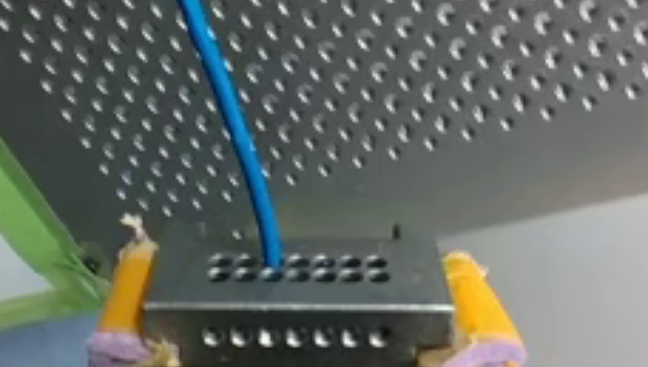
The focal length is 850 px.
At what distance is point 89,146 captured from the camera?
1.561 feet

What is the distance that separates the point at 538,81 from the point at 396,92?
7.0 cm

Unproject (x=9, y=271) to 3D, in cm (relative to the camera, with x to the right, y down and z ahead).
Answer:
(-20.5, 5.8, 55.5)

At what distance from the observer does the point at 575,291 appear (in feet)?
1.71

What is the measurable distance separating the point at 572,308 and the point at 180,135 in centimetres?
26.1

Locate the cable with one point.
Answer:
(208,55)

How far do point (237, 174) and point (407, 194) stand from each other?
0.10 meters

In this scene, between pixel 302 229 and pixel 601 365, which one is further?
pixel 601 365

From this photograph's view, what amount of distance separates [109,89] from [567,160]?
244 millimetres

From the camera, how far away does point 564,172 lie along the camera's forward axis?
45.6 cm

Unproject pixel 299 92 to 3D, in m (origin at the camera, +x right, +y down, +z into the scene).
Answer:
(-0.012, -0.047, 0.440)

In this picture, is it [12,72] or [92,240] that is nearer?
[12,72]

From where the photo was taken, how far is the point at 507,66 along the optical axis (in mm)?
421

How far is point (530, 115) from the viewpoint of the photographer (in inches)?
17.08

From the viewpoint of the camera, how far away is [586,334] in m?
0.55

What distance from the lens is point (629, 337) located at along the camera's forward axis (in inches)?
21.66

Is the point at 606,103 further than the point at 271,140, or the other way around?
the point at 271,140

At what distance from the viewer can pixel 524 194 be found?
46.7cm
